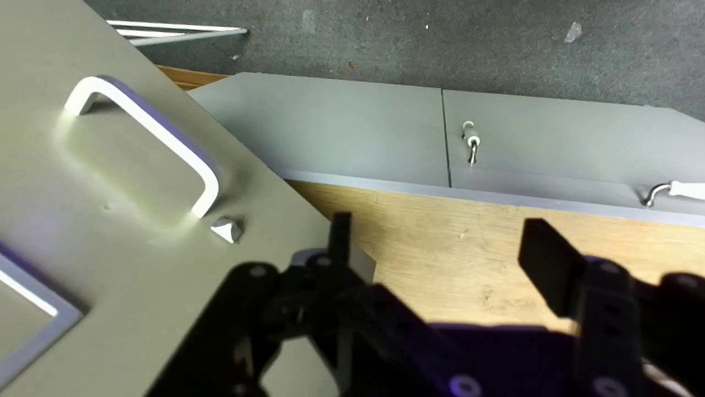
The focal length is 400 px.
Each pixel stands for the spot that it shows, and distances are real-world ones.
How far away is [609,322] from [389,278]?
275 millimetres

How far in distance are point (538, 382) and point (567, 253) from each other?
6.3cm

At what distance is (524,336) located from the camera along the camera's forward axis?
0.309 feet

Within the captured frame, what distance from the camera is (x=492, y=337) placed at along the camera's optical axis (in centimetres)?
9.4

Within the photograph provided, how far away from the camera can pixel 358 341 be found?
0.099 metres

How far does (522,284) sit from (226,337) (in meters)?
0.309

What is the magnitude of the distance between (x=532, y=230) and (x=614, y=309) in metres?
0.062

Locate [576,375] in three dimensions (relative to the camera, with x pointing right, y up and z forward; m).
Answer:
(0.039, -0.031, 0.072)

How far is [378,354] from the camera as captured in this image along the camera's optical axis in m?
0.083

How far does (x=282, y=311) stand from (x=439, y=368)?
0.055 m

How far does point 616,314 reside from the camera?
9.1 cm

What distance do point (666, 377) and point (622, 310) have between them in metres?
0.038

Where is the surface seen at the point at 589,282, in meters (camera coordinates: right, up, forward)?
(0.063, -0.022, 0.109)

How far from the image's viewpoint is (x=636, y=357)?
0.076 metres

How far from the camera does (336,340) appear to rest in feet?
0.344

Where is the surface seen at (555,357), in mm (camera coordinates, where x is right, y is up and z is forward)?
(43, -34, 86)

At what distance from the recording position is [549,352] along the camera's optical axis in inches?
3.47

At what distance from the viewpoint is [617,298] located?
3.82 inches
